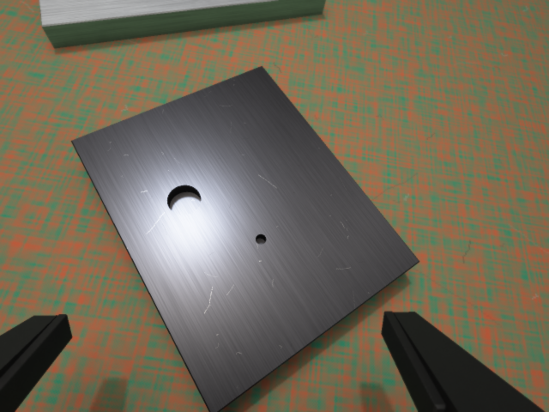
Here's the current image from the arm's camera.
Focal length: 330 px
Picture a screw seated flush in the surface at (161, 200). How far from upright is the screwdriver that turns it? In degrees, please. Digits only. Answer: 0
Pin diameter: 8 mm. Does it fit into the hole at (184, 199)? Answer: Yes
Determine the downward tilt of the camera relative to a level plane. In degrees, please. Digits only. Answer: 65
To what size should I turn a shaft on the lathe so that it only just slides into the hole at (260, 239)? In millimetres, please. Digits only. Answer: 4
